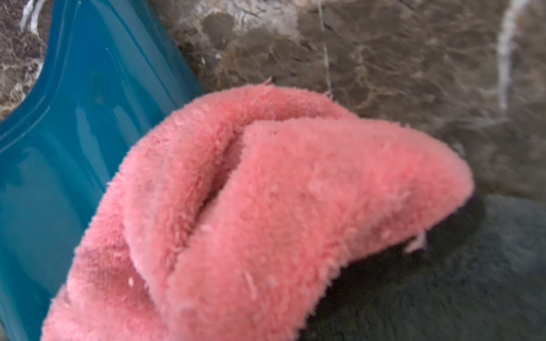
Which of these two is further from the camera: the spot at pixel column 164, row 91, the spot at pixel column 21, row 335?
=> The spot at pixel column 21, row 335
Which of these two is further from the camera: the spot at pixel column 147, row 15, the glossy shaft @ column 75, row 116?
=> The glossy shaft @ column 75, row 116
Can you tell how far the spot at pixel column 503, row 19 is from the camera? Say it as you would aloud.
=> Twelve centimetres
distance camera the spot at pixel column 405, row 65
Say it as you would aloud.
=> Thirteen centimetres
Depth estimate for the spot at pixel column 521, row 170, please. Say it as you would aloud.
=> Thirteen centimetres
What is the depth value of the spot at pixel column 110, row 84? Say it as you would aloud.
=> Thirteen centimetres
